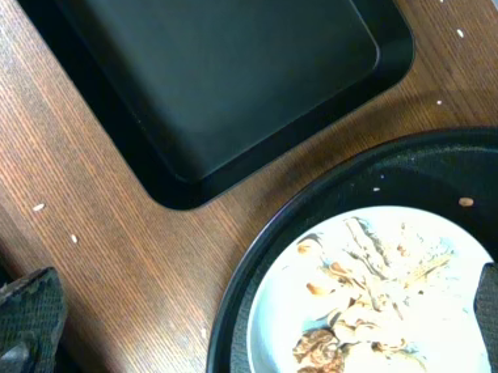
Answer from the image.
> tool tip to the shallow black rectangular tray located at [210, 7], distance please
23.0 centimetres
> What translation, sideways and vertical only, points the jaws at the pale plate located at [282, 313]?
0.7 centimetres right and 17.5 centimetres down
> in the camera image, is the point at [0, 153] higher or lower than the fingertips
higher
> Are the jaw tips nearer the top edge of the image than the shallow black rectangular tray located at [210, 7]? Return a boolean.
false
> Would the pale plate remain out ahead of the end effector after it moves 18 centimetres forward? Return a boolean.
false
